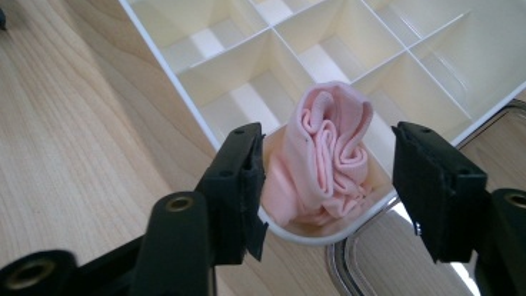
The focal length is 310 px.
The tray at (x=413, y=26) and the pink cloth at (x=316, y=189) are 18.2 centimetres apart.
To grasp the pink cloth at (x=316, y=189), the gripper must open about 5.0 centimetres.
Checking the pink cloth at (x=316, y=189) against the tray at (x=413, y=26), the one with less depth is the pink cloth.
